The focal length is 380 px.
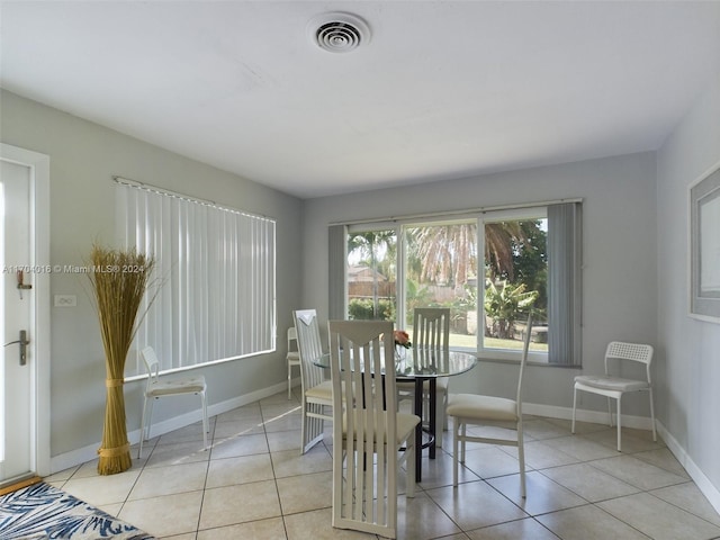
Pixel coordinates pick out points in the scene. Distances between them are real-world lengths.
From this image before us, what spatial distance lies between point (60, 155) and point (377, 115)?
7.54ft

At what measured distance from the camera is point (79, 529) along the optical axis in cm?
204

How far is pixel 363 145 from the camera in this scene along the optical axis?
336 centimetres

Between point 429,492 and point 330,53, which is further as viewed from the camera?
point 429,492

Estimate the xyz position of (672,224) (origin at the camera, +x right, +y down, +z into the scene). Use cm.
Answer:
(253, -37, 308)

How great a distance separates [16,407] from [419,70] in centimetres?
334

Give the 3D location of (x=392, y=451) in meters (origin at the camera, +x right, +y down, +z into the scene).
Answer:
(0.16, 0.93, 1.95)

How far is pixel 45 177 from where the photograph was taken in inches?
104

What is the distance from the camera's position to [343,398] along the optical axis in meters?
2.21

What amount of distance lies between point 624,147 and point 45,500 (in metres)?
5.11

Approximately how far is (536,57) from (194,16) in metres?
1.73

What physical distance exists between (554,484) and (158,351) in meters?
3.28

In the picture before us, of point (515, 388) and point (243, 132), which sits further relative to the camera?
point (515, 388)

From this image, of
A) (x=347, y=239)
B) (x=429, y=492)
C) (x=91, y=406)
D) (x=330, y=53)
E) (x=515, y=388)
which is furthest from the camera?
(x=347, y=239)

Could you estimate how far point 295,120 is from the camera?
2846 millimetres

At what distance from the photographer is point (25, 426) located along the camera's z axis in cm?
255

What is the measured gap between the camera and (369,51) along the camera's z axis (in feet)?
6.49

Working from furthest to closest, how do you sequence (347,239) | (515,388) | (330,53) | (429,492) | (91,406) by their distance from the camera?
(347,239)
(515,388)
(91,406)
(429,492)
(330,53)

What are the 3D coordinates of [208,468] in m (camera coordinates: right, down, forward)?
(-1.10, 1.44, 2.76)

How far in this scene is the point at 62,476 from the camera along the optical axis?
8.54 ft

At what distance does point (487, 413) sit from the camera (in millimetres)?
2490

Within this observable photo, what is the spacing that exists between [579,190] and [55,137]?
4497mm

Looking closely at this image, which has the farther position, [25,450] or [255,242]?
[255,242]
